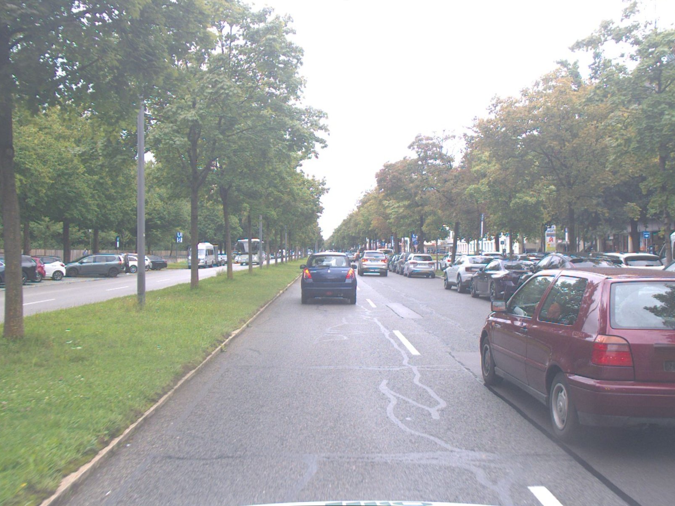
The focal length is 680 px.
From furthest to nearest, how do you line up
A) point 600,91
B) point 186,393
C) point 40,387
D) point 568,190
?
point 568,190 → point 600,91 → point 186,393 → point 40,387

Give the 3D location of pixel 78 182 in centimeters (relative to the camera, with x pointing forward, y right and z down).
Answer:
(5210, -1975, -515)

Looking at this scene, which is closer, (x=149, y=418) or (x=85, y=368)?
(x=149, y=418)

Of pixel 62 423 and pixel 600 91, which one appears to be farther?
pixel 600 91

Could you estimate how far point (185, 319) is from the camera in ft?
43.7

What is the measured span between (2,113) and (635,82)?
46.4 feet

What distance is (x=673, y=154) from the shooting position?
17.6m

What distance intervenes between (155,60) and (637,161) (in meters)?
13.9

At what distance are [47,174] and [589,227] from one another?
4255cm

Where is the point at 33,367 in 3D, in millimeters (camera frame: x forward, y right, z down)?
(7901, -3502, 1254)

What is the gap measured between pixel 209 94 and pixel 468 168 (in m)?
22.5

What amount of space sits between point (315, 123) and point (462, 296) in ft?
29.2

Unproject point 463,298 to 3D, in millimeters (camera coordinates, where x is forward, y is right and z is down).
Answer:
(23754, 4407, 1502)

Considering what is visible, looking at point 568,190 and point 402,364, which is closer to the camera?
point 402,364

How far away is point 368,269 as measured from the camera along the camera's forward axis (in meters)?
44.5

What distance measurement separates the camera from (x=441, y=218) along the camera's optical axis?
49908 millimetres

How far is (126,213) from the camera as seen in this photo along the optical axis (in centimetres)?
5837

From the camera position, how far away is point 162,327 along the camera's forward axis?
38.5ft

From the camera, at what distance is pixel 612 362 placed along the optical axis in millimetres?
4930

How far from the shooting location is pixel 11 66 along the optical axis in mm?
8823

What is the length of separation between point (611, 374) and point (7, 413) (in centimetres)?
475

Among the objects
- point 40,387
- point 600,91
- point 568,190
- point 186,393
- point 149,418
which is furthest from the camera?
point 568,190

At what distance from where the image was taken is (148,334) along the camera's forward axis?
35.4 feet
